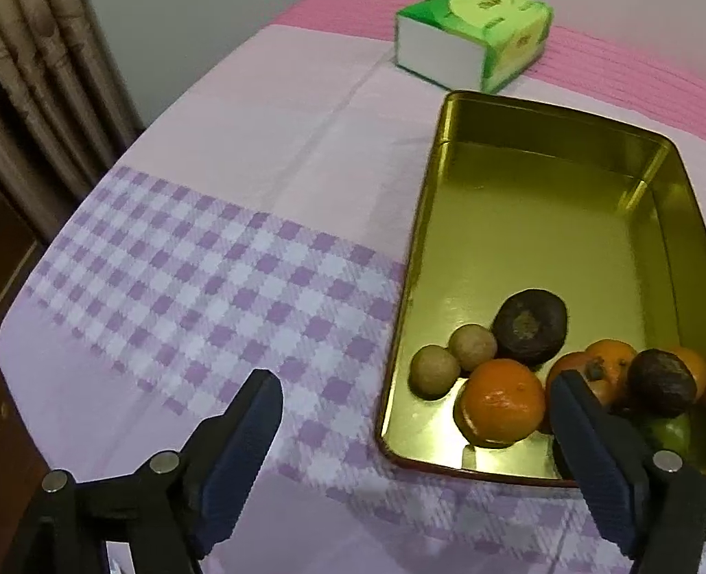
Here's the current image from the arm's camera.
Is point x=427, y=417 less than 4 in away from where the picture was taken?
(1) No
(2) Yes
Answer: (1)
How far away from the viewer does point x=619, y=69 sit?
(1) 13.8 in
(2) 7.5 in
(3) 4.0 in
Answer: (1)
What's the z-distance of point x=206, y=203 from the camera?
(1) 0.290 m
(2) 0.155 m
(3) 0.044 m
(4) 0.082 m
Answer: (1)
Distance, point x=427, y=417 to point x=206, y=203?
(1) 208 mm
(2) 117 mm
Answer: (1)
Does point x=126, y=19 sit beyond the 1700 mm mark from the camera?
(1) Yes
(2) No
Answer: (2)
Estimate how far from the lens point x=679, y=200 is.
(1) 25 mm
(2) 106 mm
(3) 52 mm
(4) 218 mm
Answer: (4)
